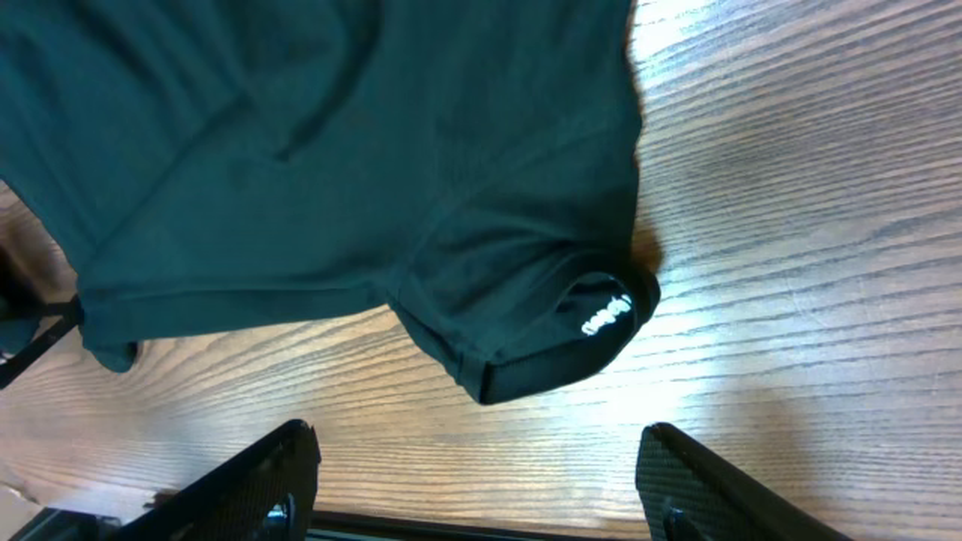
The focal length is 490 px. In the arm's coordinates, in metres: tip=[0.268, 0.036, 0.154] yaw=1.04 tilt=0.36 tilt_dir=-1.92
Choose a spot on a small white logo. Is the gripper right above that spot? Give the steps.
Small white logo: pixel (620, 305)
Spot straight below the gripper: (596, 192)
Gap right in the image ≈ 0.019 m
Gap up in the image ≈ -0.050 m
Image right, in the arm's axes = (cos(yaw), sin(yaw)) = (cos(1.04), sin(1.04)) = (0.506, 0.862)
Image up, in the arm's axes = (-sin(yaw), cos(yaw)) = (-0.862, 0.506)
Move = gap right * image right + gap up * image up = 0.019 * (0.506, 0.862) + (-0.050) * (-0.862, 0.506) = (0.053, -0.009) m
Target = tip + move = (0.268, 0.036) + (0.053, -0.009) = (0.321, 0.027) m
Length of the move = sqrt(0.053^2 + (-0.009)^2) = 0.054 m
Lined up (within 0.02 m)? 0.054 >= 0.02, so no
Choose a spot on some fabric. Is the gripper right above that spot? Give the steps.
Fabric: pixel (292, 160)
Spot straight below the gripper: (596, 192)
Gap right in the image ≈ -0.172 m
Gap up in the image ≈ -0.003 m
Image right, in the arm's axes = (cos(yaw), sin(yaw)) = (cos(1.04), sin(1.04)) = (0.506, 0.862)
Image up, in the arm's axes = (-sin(yaw), cos(yaw)) = (-0.862, 0.506)
Move = gap right * image right + gap up * image up = -0.172 * (0.506, 0.862) + (-0.003) * (-0.862, 0.506) = (-0.084, -0.150) m
Target = tip + move = (0.268, 0.036) + (-0.084, -0.150) = (0.184, -0.114) m
Length of the move = sqrt((-0.084)^2 + (-0.150)^2) = 0.172 m
Lined up (within 0.02 m)? 0.172 >= 0.02, so no
